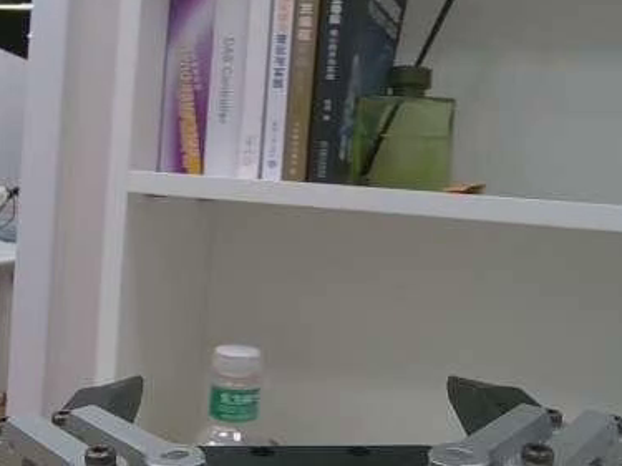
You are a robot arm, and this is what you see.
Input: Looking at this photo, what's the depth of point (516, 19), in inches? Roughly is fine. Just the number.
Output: 28
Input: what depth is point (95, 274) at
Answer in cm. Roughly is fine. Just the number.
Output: 79
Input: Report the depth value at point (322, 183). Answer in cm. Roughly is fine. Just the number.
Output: 55
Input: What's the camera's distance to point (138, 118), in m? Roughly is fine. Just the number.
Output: 0.53
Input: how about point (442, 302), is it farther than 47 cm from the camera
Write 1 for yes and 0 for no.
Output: 1
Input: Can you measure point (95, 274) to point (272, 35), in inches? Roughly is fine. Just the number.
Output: 16
